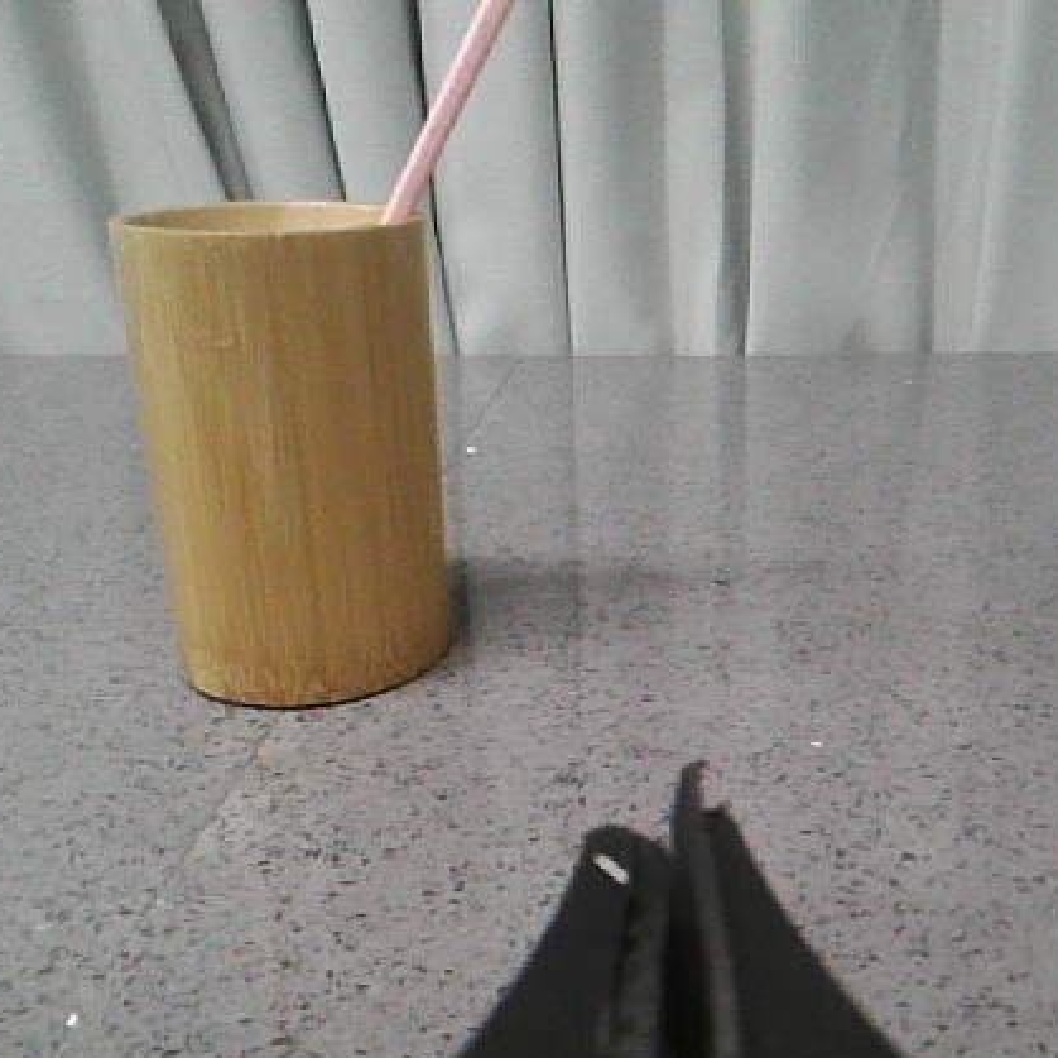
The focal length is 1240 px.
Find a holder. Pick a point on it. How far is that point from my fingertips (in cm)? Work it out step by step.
Where the fingertips would meet: pixel (672, 918), depth ≈ 11.7 cm
Holder: pixel (291, 450), depth ≈ 32.2 cm
Ahead = object depth - fingertip depth = 32.2 - 11.7 = 20.5 cm
Right of the fingertips ≈ -9.3 cm
Down from the fingertips ≈ -6.5 cm
Total distance = √(ahead² + right² + down²) = √(20.5² + (-9.3)² + (-6.5)²) = 23.4 cm
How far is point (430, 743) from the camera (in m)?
0.333
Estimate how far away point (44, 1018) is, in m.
0.240
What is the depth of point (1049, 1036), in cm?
22.9
